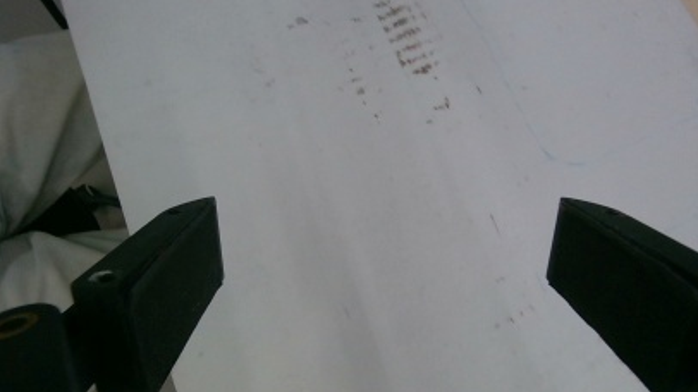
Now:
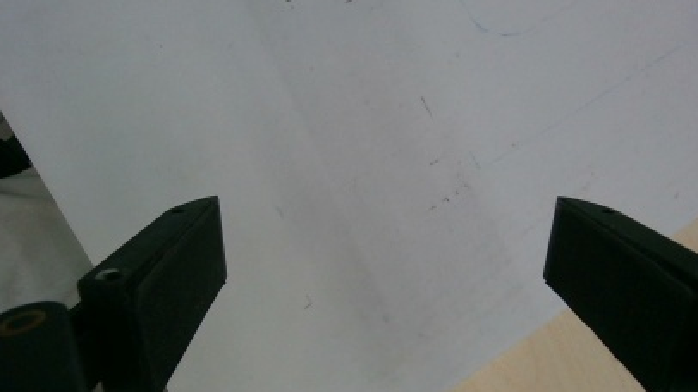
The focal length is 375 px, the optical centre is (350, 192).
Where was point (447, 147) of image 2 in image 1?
[513, 265]
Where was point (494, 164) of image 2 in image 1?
hidden
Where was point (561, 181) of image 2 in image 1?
hidden
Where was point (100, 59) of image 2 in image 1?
[207, 150]
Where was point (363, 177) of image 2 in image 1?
[429, 286]
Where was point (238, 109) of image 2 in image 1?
[319, 207]
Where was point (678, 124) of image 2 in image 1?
out of view
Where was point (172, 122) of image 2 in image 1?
[259, 213]
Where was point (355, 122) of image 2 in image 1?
[425, 232]
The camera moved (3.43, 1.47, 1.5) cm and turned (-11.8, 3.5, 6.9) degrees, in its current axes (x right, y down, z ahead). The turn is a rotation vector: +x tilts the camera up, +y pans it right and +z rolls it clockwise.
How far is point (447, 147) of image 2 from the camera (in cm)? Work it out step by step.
In image 1: (513, 265)
Lens distortion: small
With the camera's turn undone = (513, 265) rotated by (11.8, -3.5, -6.9) degrees = (487, 168)
Shift in x = 487 − 447 = 40 px
Pixels from centre = 487 − 350 = 137 px
Depth = (focal length × move right − pixels from centre × move ahead) / shift = (375 × 3.43 − 137 × 1.5) / 40 = (1286.25 − 205.5) / 40 = 1080.75 / 40 = 27.0 cm
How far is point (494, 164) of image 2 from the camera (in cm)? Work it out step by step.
In image 1: hidden, so can't triangulate
Estimated depth ≈ 27.0 cm
